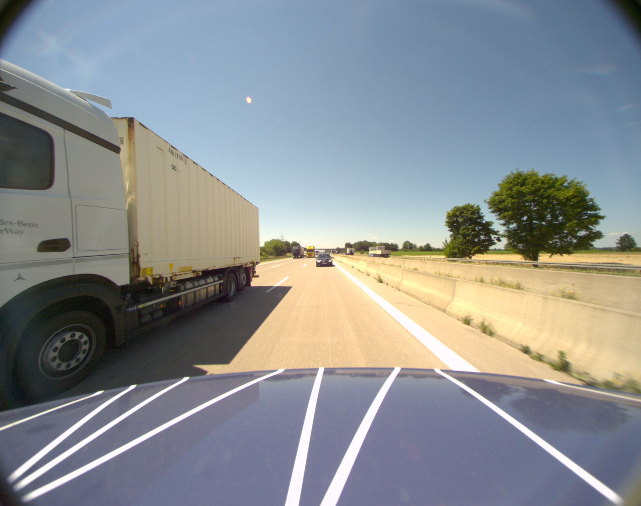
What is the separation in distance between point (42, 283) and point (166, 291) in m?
1.96

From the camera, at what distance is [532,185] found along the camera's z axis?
25.0 metres

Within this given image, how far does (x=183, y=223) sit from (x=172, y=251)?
2.33ft

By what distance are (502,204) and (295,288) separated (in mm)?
30008

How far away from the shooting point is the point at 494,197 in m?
28.7

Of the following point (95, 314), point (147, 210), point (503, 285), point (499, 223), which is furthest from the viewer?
point (499, 223)

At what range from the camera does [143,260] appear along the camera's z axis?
3.78 metres

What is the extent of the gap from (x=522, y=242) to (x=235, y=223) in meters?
34.4

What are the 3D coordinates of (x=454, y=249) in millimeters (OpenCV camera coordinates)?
(25552, -1235, 43256)

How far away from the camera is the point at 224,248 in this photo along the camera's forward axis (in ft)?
23.2

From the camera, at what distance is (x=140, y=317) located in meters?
3.67

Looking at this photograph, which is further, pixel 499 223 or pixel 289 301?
pixel 499 223

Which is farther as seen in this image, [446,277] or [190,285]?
[446,277]

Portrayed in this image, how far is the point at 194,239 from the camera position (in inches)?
211

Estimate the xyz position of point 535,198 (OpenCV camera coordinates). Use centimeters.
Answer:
(2343, -625, 2469)

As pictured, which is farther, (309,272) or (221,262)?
(309,272)

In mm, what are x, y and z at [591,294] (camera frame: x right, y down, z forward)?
(5272, 764, 4403)

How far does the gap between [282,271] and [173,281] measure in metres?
16.0

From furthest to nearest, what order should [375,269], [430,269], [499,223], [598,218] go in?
[499,223] → [598,218] → [375,269] → [430,269]

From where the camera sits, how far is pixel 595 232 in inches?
967

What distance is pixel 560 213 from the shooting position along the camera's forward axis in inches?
957

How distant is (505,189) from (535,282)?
30729 mm

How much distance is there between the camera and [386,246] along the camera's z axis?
63.1 meters
